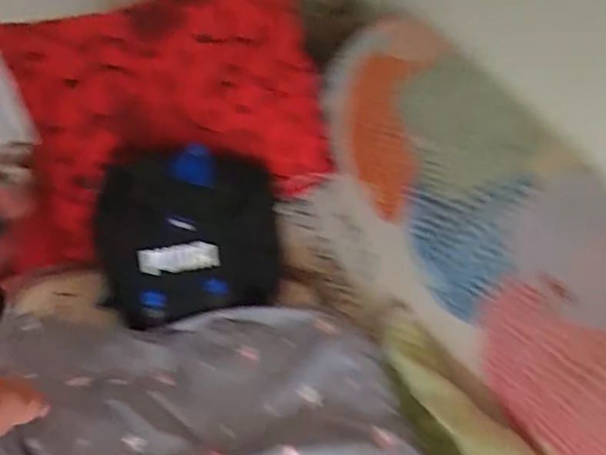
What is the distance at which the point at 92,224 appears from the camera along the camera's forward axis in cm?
107.0

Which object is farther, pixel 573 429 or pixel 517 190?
pixel 517 190

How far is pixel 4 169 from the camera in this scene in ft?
5.085

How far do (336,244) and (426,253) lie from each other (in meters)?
0.303

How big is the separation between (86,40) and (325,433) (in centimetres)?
80.8

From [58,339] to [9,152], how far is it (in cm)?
87.7

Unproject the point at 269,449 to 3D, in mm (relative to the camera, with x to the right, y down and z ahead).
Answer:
(-49, 323, 785)

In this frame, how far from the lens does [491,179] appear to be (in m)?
0.822

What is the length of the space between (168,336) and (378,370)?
1.227 feet

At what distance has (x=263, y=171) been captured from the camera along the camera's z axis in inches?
44.11

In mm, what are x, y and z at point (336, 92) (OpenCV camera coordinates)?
(71, -288, 1153)

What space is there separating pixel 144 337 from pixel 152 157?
1.078 ft

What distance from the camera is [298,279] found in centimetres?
119.6

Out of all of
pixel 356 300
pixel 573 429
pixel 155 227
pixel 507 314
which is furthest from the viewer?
pixel 356 300

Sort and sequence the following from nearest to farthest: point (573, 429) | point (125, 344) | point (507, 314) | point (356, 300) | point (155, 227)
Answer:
point (573, 429)
point (507, 314)
point (125, 344)
point (155, 227)
point (356, 300)

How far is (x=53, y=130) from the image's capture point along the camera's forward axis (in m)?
1.051

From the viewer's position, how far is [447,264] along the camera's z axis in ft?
2.908

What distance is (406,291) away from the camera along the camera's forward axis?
1.121 metres

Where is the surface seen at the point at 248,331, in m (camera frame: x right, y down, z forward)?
(-0.097, 0.187, 0.969)

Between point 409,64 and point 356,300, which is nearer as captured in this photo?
point 409,64

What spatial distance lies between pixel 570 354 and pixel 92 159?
870mm

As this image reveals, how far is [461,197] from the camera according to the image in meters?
0.861
